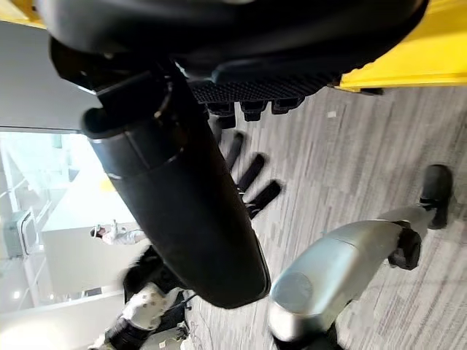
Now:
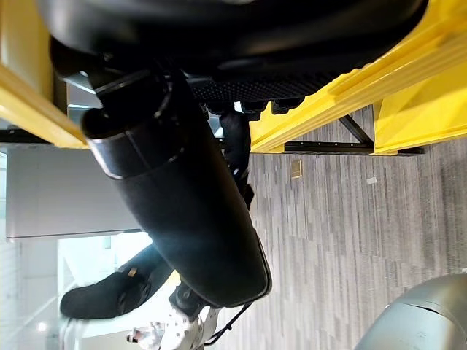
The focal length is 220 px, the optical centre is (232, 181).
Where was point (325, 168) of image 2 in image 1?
hidden
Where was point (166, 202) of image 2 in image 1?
on the gripper
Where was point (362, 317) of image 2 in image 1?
[293, 225]
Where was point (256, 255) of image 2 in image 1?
on the gripper
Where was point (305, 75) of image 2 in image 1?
on the gripper
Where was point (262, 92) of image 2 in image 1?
on the gripper
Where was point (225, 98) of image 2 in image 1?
on the gripper
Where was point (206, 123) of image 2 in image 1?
on the gripper
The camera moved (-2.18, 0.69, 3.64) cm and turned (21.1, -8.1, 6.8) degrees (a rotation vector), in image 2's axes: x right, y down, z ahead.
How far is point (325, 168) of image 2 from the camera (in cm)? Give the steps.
Same point in image 1: hidden, so can't triangulate
Depth by eye ≈ 116.5 cm
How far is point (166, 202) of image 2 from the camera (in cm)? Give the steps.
Same point in image 1: it moves with the camera, so can't triangulate
Depth by eye ≈ 5.8 cm
